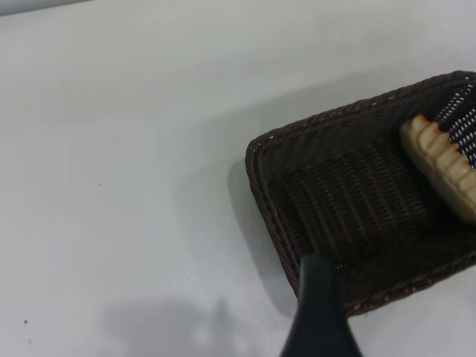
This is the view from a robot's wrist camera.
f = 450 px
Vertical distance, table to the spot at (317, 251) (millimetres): 19
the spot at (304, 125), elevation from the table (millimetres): 106
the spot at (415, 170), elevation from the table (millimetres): 22
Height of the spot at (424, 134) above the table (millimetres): 58
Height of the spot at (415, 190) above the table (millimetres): 21
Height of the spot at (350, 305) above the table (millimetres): 100
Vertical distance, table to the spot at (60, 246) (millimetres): 0
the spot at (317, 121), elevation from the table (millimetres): 107
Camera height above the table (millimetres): 527
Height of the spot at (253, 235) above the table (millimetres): 0
